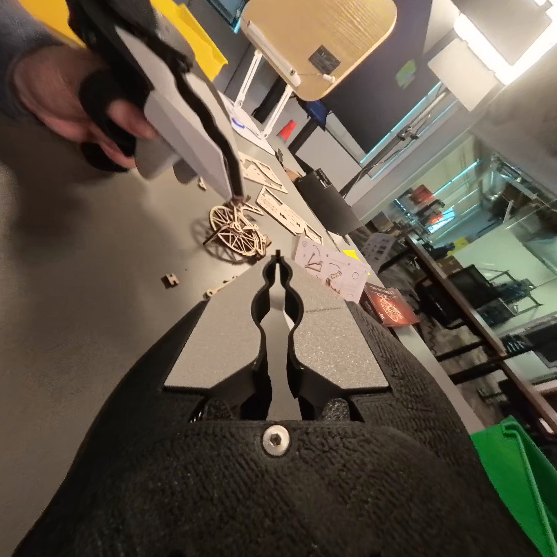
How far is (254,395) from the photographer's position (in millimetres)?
175

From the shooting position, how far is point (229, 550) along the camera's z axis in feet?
0.12

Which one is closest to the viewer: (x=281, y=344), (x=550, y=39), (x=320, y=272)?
(x=281, y=344)

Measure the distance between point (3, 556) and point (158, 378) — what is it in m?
0.09

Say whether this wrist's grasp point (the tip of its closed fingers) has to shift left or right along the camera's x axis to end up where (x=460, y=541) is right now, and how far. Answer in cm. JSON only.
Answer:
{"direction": "right", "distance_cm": 3.0}

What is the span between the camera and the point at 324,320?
0.09 metres

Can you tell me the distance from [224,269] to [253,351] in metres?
0.17

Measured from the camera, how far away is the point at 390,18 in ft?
1.53

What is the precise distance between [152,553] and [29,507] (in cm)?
9.7

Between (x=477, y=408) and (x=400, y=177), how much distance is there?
4133 mm

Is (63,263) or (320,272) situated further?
(320,272)

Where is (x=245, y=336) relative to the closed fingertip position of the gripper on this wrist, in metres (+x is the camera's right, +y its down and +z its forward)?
(-0.011, 0.034, -0.073)

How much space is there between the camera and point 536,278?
15.179 ft

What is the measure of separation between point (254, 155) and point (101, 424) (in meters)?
0.59

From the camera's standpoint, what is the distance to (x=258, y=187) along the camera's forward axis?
440mm

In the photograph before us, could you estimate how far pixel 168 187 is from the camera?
0.26 metres

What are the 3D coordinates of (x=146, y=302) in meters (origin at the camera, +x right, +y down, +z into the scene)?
(-0.093, 0.017, 0.164)

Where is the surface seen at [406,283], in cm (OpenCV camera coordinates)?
(257.5, 10.8, 468.8)

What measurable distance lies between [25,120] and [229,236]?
0.18 metres

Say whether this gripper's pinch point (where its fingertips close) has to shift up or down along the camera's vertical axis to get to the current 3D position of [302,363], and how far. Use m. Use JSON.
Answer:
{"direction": "down", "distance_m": 0.039}

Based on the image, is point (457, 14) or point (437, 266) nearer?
point (457, 14)

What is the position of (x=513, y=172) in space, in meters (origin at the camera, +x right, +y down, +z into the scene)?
(4.762, -2.147, 4.744)

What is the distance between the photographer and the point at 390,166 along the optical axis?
482.4 cm

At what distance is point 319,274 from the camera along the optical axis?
0.29 m

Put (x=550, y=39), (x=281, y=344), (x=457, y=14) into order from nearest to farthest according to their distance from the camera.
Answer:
(x=281, y=344) < (x=550, y=39) < (x=457, y=14)

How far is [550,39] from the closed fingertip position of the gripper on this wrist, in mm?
655

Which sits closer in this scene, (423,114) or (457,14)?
(457,14)
